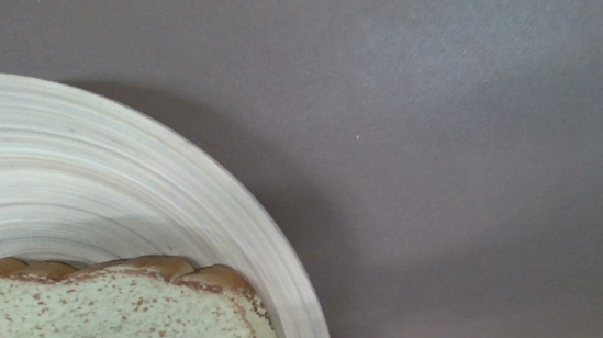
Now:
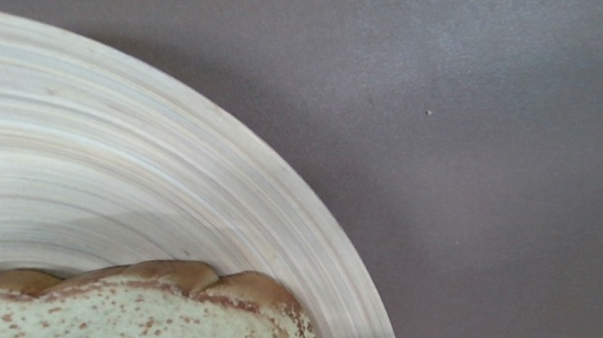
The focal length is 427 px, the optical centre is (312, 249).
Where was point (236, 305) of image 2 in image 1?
[205, 288]
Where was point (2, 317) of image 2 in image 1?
[33, 296]
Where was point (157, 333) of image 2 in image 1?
[145, 309]
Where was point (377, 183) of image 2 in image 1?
[318, 193]
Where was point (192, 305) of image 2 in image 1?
[172, 288]
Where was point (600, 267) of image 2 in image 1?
[506, 259]
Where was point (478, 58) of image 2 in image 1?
[394, 94]
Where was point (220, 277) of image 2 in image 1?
[195, 269]
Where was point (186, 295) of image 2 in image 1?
[167, 280]
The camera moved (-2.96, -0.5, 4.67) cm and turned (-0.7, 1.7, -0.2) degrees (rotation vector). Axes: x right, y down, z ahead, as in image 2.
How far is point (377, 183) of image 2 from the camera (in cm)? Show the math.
Match in image 1: (318, 193)
Lens distortion: small
Without the rotation = (318, 193) rotated by (0.7, -1.7, 0.2) degrees = (306, 188)
Parallax in x = 306 - 377 = -71 px
Pixels from centre = 306 - 312 = -6 px
Depth = (focal length * move right - pixels from centre * move ahead) / parallax = (427 * (-2.96) - (-6) * 4.67) / (-71) = (-1263.92 - (-28.02)) / (-71) = -1235.9 / (-71) = 17.4 cm
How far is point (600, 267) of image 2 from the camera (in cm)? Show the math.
Match in image 1: (506, 259)
Lens distortion: small
Without the rotation = (506, 259) rotated by (0.7, -1.7, 0.2) degrees = (491, 254)
Parallax in x = 491 - 600 = -109 px
Pixels from centre = 491 - 312 = 179 px
Depth = (focal length * move right - pixels from centre * move ahead) / parallax = (427 * (-2.96) - 179 * 4.67) / (-109) = (-1263.92 - 835.93) / (-109) = -2099.85 / (-109) = 19.3 cm
